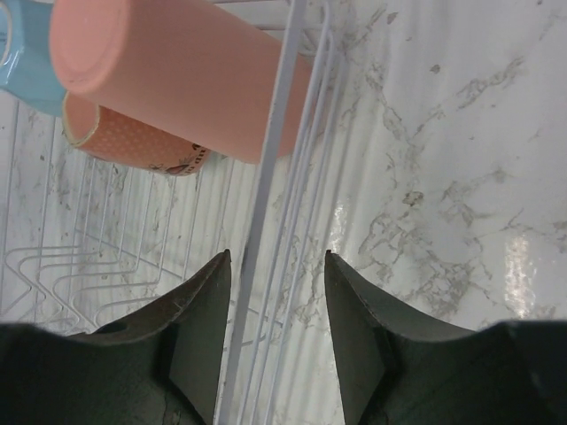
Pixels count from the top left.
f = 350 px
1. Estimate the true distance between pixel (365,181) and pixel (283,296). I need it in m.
0.110
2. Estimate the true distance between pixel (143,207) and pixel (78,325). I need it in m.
0.187
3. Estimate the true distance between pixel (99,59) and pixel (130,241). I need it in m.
0.260
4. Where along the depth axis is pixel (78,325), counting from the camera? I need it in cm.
41.5
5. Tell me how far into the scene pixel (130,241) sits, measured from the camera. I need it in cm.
36.2
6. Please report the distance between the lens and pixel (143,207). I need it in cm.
35.2
